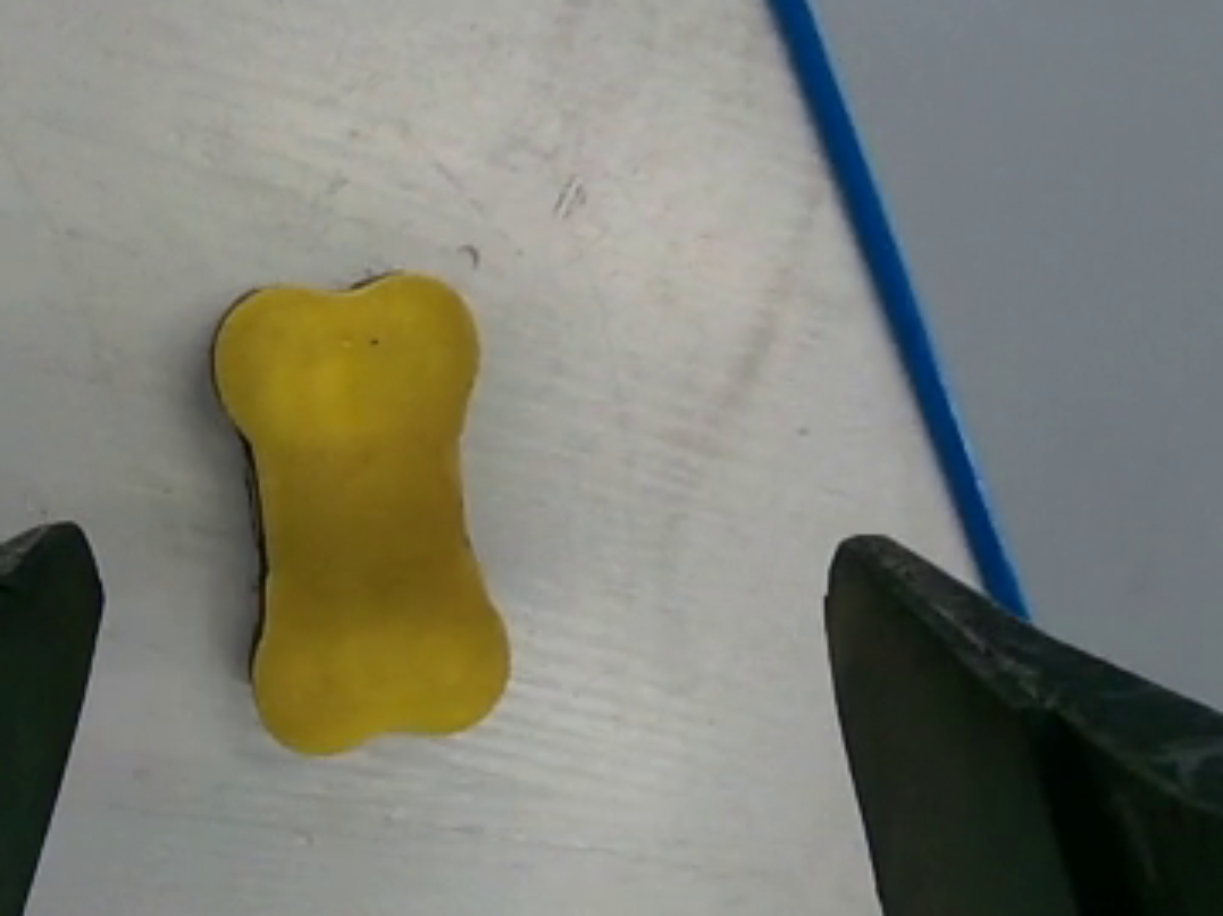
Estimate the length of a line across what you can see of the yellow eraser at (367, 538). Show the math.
Actual size ~ 6.7 cm
Endpoints: (338, 293), (391, 729)
Size in the image = sqrt((391 - 338)**2 + (729 - 293)**2) = 439 px
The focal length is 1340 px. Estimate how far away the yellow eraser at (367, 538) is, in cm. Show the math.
Distance from the camera = focal length * actual size / size in the image = 1340 * 6.7 / 439 = 20.5 cm
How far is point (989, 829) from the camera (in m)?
0.100
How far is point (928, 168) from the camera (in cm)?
24.3
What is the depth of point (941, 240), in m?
0.246
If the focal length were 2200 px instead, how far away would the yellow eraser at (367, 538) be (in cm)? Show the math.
Distance from the camera = focal length * actual size / size in the image = 2200 * 6.7 / 439 = 33.6 cm
